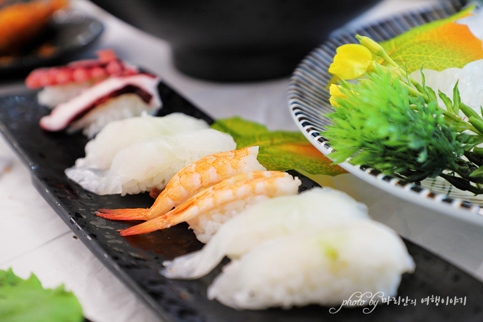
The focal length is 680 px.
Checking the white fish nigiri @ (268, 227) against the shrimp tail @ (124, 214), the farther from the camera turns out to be the shrimp tail.
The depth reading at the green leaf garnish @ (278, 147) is 341 millimetres.
